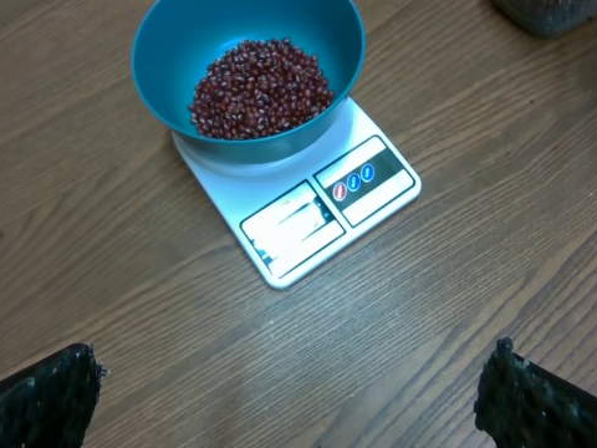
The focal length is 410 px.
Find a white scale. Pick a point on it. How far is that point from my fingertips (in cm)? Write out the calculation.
Where the fingertips would meet: at (290, 368), depth ≈ 9.5 cm
White scale: at (300, 204), depth ≈ 32.8 cm
Ahead = object depth - fingertip depth = 32.8 - 9.5 = 23.3 cm
Right of the fingertips ≈ 0.5 cm
Down from the fingertips ≈ -5.0 cm
Distance = √(ahead² + right² + down²) = √(23.3² + 0.5² + (-5.0)²) = 23.8 cm
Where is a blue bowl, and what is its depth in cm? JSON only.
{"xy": [192, 29], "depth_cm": 33.4}
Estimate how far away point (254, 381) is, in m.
0.301
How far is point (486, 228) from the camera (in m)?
0.332
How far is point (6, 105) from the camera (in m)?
0.411
